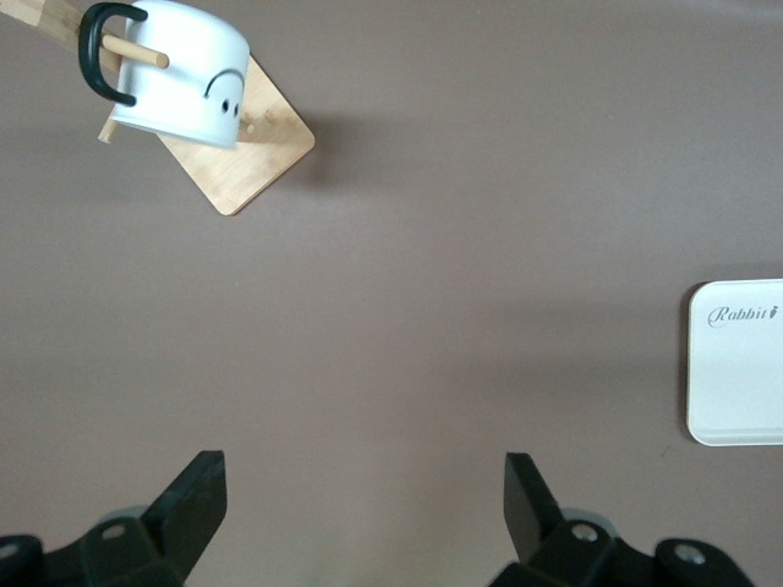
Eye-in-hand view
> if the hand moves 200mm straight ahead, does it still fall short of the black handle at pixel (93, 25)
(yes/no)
no
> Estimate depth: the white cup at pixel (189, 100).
333mm
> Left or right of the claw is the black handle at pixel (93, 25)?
left
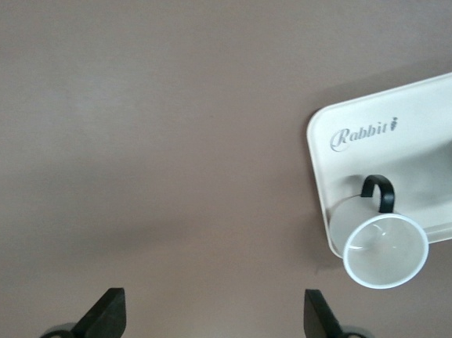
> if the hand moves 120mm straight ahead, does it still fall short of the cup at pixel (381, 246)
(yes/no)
yes
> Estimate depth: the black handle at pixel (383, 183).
345mm
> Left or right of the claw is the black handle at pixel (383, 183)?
right
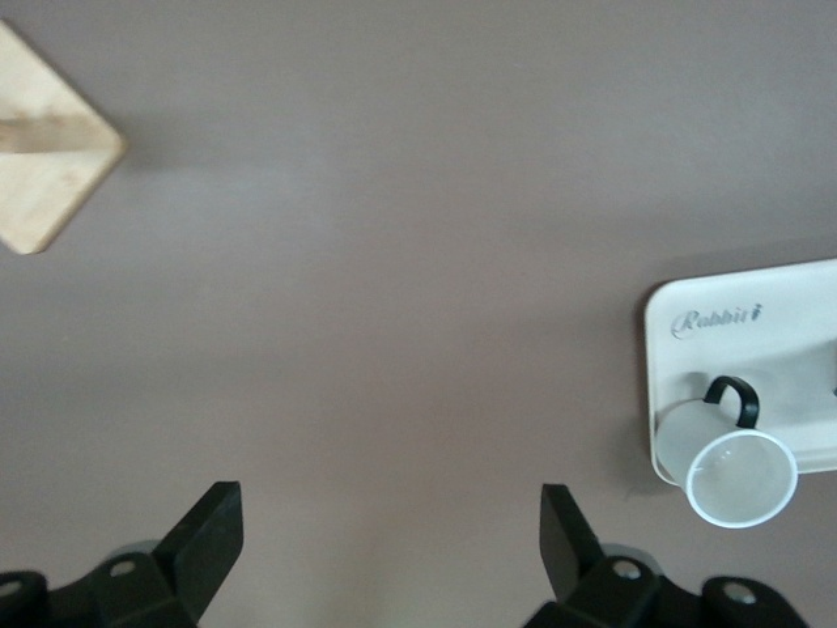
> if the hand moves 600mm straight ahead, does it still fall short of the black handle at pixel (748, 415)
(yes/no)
no
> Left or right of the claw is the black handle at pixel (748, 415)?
right
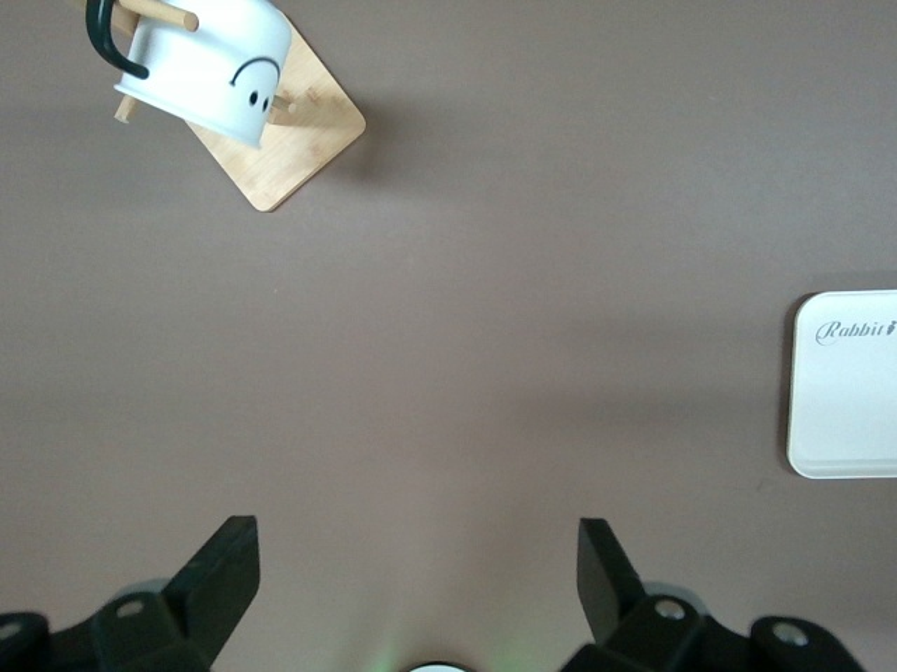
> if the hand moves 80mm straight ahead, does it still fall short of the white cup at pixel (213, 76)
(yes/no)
yes
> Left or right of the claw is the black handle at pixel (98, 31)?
left
